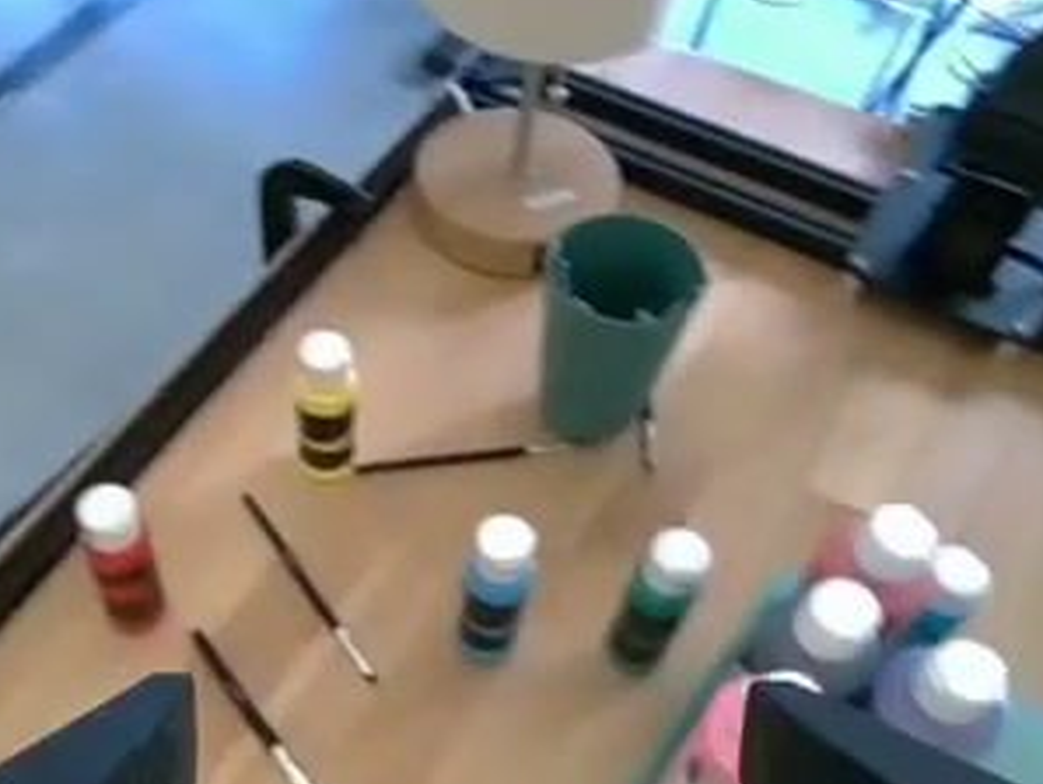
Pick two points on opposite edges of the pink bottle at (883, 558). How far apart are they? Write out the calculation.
Physical size ≈ 4.3 cm
Endpoints: (839, 533), (930, 586)
Size in pixels = √((930 − 839)² + (586 − 533)²) = 105 px
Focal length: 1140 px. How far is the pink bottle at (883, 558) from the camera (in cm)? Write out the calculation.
Distance from the camera = focal length × physical size ÷ size in pixels = 1140 × 4.3 ÷ 105 = 46.7 cm
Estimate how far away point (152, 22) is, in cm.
236.9
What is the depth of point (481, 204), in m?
0.763
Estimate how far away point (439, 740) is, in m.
0.587
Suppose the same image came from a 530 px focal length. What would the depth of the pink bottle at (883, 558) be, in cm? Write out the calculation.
Distance from the camera = focal length × physical size ÷ size in pixels = 530 × 4.3 ÷ 105 = 21.7 cm
